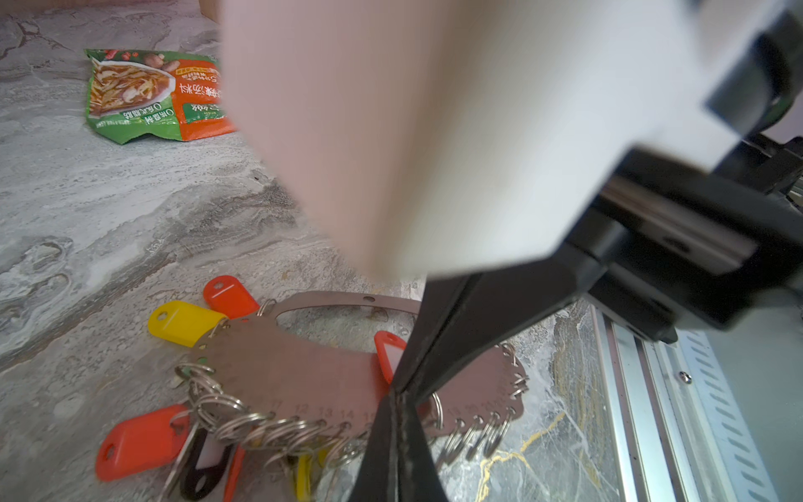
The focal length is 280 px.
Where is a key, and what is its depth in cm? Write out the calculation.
Location: (143, 438)
Edge pixels: (133, 418), (150, 468)
Apparent size = √((150 - 133)² + (468 - 418)²) = 53 px
Actual size ≈ 2.2 cm
Depth = focal length × actual size / apparent size = 280 × 2.2 / 53 = 11.6 cm
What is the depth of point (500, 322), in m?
0.080
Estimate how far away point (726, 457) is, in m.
0.216
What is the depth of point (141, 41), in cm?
35.6
